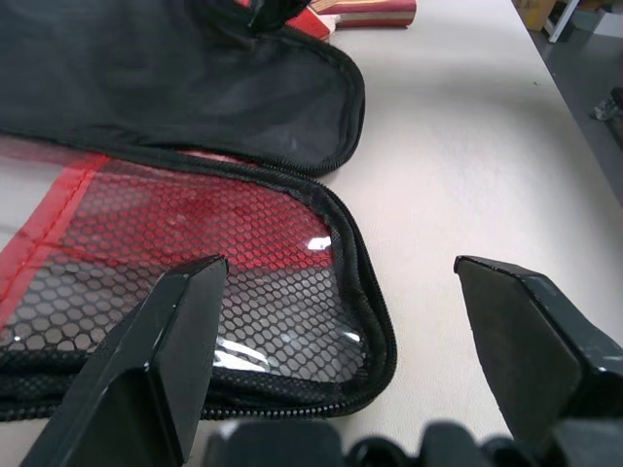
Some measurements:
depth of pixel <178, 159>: 19.0cm
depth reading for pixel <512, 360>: 7.6cm
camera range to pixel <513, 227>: 20.1cm
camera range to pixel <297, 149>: 21.2cm
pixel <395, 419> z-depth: 12.8cm
